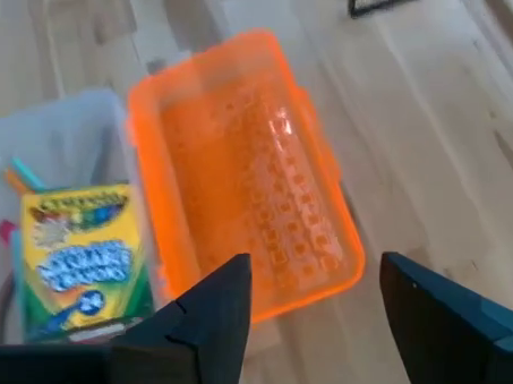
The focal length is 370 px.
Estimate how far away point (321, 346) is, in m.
0.268
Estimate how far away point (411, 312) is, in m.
0.085
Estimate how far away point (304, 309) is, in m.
0.276
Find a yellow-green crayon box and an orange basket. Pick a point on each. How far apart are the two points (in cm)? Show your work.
Yellow-green crayon box: pixel (84, 284), depth ≈ 23.1 cm
Orange basket: pixel (240, 170), depth ≈ 31.3 cm
Gap across the image ≈ 12.0 cm
Depth gap = 31.3 - 23.1 = 8.2 cm
Straight-line distance = √(gap across the image² + depth gap²) = √(12.0² + 8.2²) = 14.5 cm
